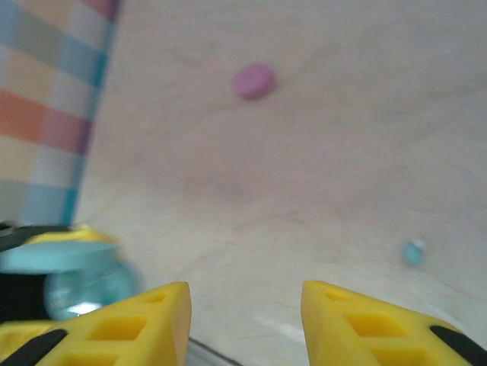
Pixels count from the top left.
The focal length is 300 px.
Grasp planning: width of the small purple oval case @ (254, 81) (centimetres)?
6.2 centimetres.
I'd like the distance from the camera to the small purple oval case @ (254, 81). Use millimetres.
422 millimetres.
